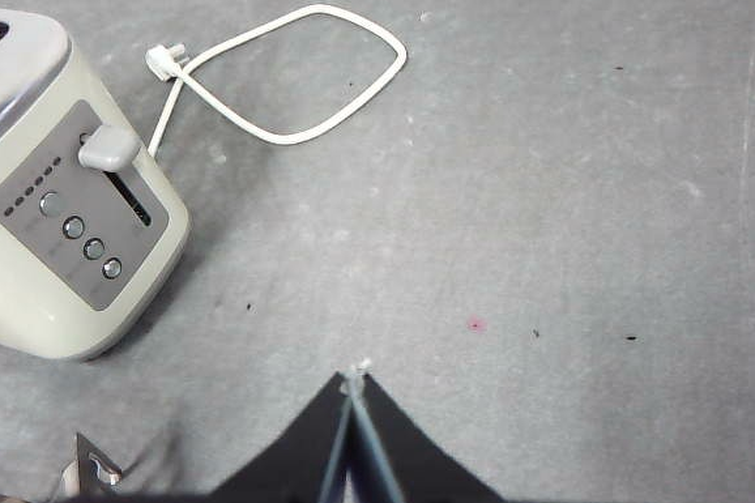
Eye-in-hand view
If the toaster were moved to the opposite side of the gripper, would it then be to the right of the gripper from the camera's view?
Yes.

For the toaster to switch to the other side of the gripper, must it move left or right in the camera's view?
Right.

